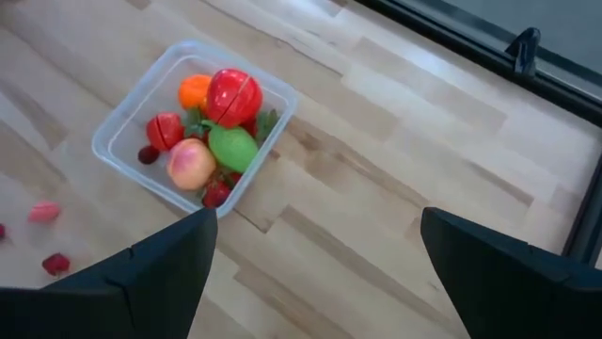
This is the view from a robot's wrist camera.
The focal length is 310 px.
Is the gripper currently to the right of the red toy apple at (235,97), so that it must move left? yes
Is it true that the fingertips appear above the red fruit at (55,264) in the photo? yes
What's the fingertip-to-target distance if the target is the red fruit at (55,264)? 35.2 centimeters
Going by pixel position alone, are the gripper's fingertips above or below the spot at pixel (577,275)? above
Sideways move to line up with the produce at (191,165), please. left 12.8 centimeters
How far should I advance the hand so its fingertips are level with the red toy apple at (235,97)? 22.5 centimeters
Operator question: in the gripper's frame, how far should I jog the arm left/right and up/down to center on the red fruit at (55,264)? left 27.0 centimeters, then down 15.1 centimeters
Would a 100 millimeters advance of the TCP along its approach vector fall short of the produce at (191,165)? yes
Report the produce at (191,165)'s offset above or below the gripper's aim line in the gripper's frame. down 5.6 centimeters
